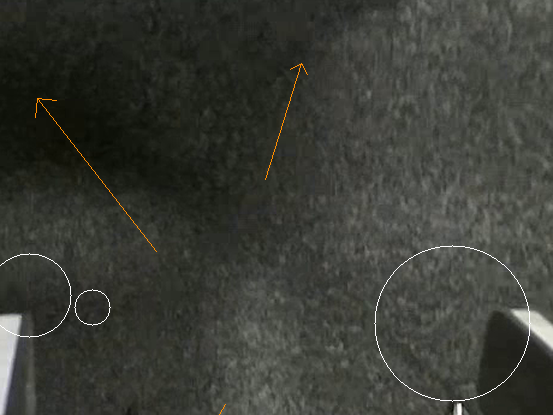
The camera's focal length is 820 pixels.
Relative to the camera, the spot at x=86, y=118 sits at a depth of 118 cm.
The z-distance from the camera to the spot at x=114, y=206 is 120 cm.
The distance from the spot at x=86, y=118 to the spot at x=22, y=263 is 24 cm.
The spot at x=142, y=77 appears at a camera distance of 118 cm.
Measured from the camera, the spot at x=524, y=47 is 124 cm away.
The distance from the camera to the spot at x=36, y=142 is 117 cm.
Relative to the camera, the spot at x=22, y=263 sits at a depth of 119 cm.
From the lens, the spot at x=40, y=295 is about 121 cm away.
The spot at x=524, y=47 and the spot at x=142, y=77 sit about 52 cm from each other.
